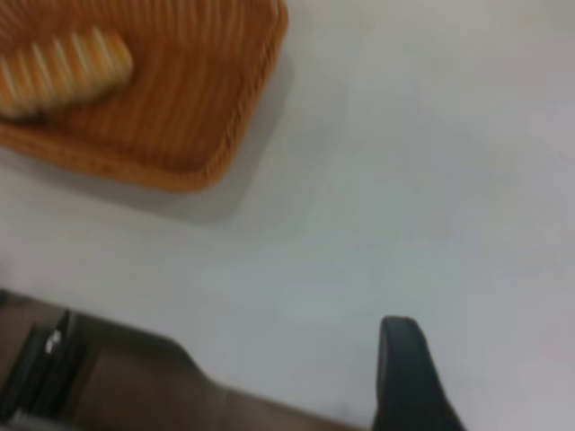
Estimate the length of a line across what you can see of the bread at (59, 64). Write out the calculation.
Physical size: about 6.2 cm
Edge pixels: (52, 38), (71, 104)
Size in the image = sqrt((71 - 52)^2 + (104 - 38)^2) = 69 px
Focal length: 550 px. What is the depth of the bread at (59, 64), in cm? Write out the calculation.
Depth = focal length * physical size / size in the image = 550 * 6.2 / 69 = 49.4 cm
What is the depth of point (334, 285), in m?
0.502
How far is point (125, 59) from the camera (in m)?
0.528
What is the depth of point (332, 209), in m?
0.521
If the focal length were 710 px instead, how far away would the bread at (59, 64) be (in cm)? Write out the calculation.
Depth = focal length * physical size / size in the image = 710 * 6.2 / 69 = 63.8 cm
